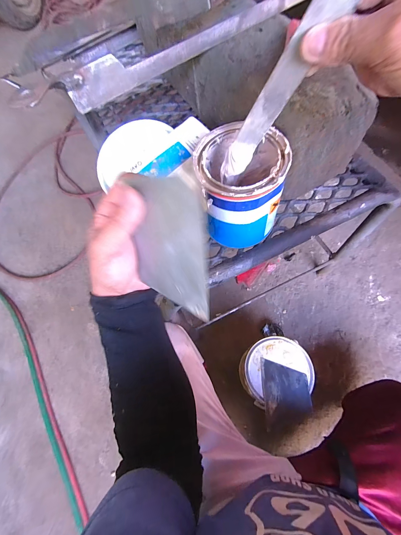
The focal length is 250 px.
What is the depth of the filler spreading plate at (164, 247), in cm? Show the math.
Edge pixels: (172, 176), (200, 320)
Real span ~ 12.4 cm
Span in the image = sqrt((200 - 172)**2 + (320 - 176)**2) = 147 px
Depth = focal length * real span / span in the image = 250 * 12.4 / 147 = 21.1 cm
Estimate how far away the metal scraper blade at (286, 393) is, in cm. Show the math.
Edge pixels: (263, 358), (273, 429)
Real span ~ 16.2 cm
Span in the image = sqrt((273 - 263)**2 + (429 - 358)**2) = 72 px
Depth = focal length * real span / span in the image = 250 * 16.2 / 72 = 56.2 cm
